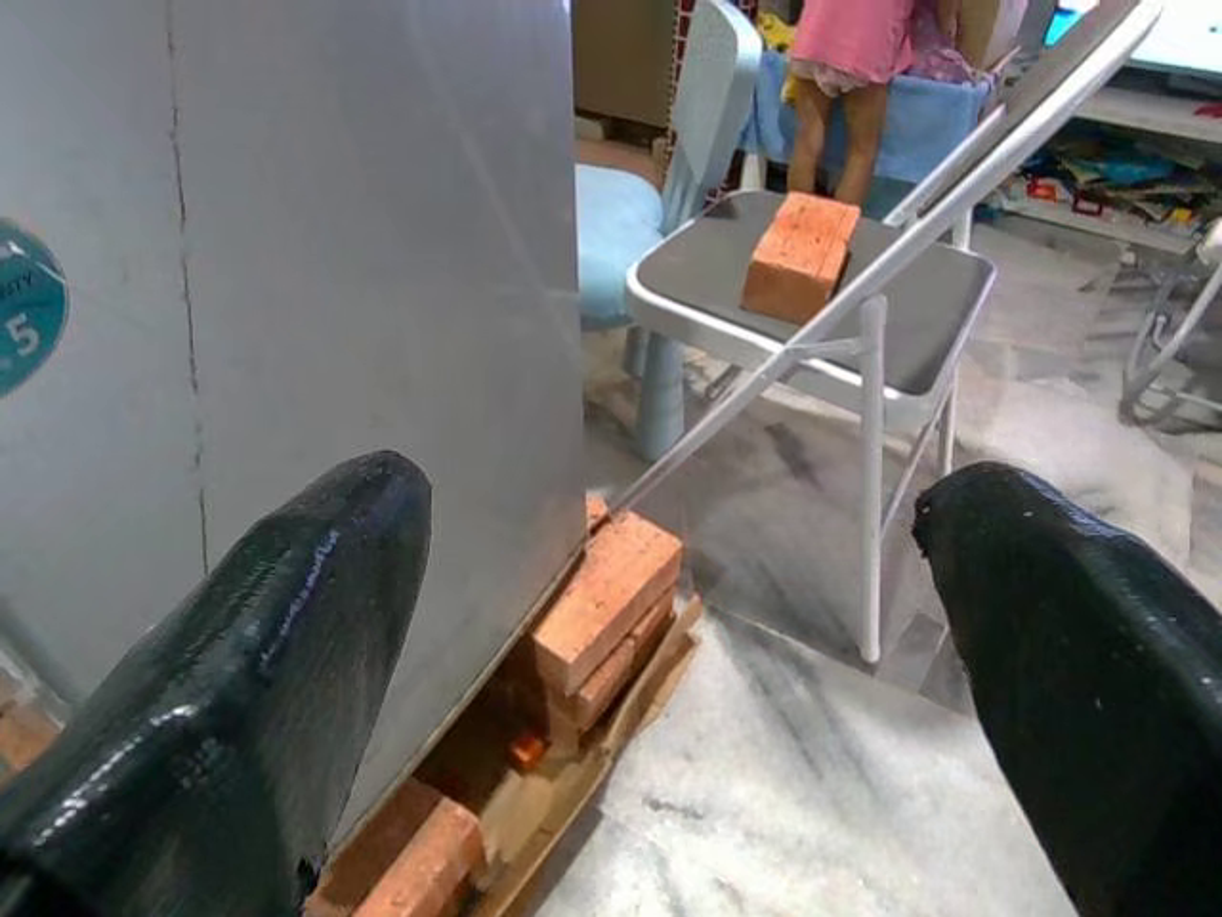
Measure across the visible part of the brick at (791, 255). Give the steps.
True span ≈ 10.1 cm
Edges: (754, 245), (842, 269)
Apparent span = √((842 − 754)² + (269 − 245)²) = 91 px
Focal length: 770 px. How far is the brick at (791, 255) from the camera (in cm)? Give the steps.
Distance = focal length × true span ÷ apparent span = 770 × 10.1 ÷ 91 = 85.5 cm
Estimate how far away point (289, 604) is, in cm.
6.5
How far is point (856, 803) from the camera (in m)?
0.865
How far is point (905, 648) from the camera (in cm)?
101.6
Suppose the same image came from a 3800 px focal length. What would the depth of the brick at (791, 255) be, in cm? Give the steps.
Distance = focal length × true span ÷ apparent span = 3800 × 10.1 ÷ 91 = 421.8 cm
